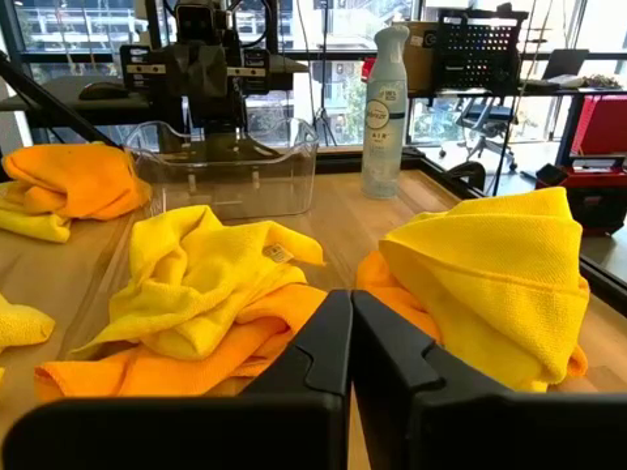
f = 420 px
Taking depth into account, pixel (477, 323) and pixel (55, 62) are 416 centimetres apart.
When pixel (477, 323) and pixel (96, 265) are compared by camera distance, the farther is pixel (96, 265).
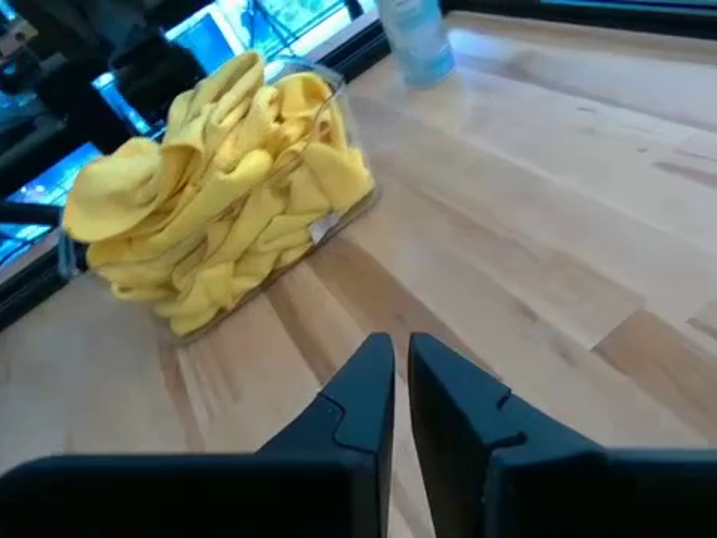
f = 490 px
Taking depth into account, pixel (244, 76) and pixel (303, 205) are 11 centimetres apart.
When pixel (250, 458) and pixel (138, 281) are compared by camera distance, the farther is pixel (138, 281).
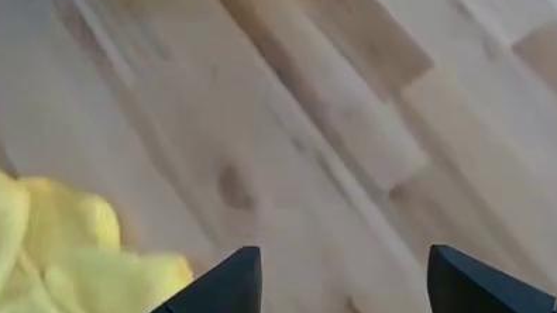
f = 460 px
Taking depth into account, pixel (270, 126) and pixel (270, 2) are 10 centimetres apart.
When pixel (446, 57) and pixel (138, 40) are compared by camera distance, the farther is pixel (138, 40).
